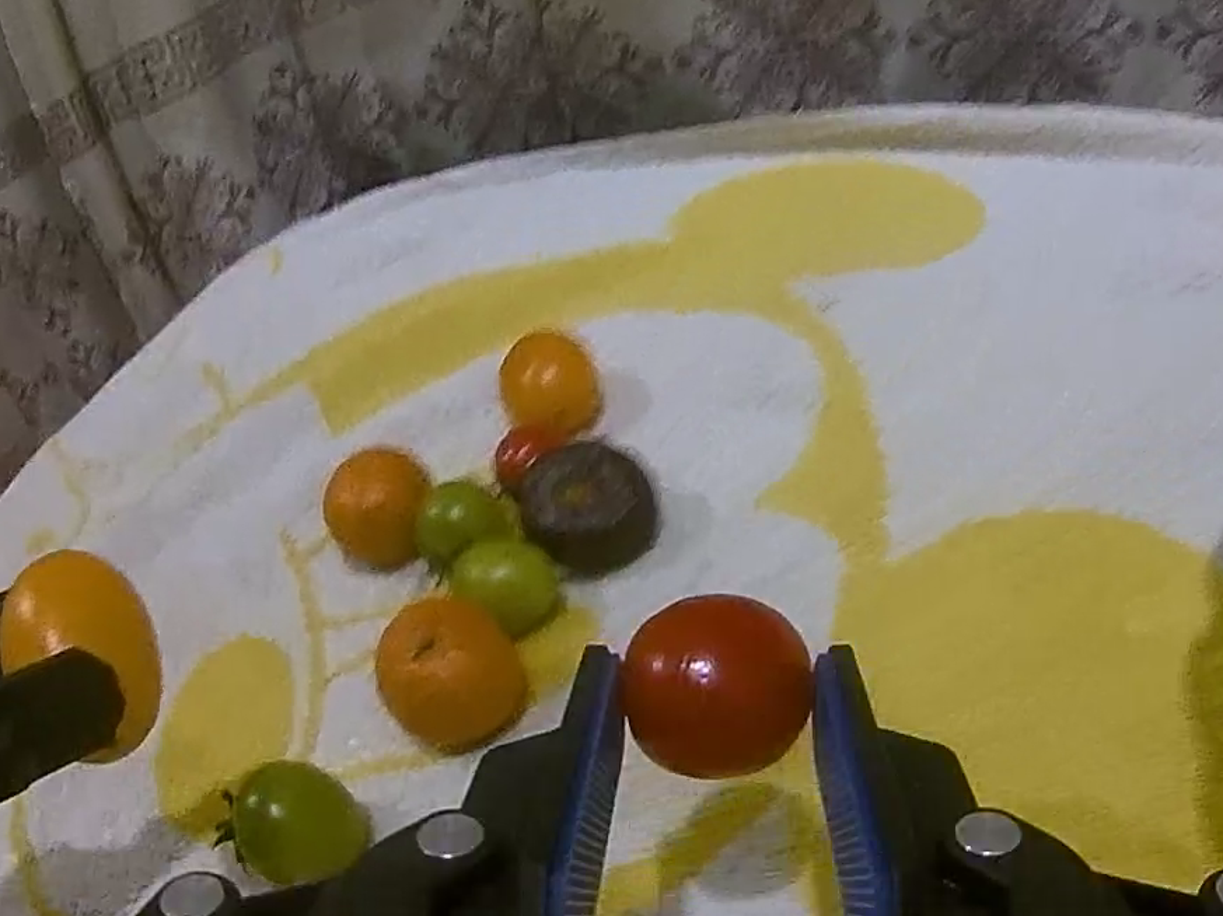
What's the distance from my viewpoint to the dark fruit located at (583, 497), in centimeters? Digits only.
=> 24.9
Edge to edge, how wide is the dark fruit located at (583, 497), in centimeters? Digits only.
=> 4.1
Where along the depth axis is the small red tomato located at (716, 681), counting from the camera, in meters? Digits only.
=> 0.119
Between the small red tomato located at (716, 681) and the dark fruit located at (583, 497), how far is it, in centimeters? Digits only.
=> 13.6
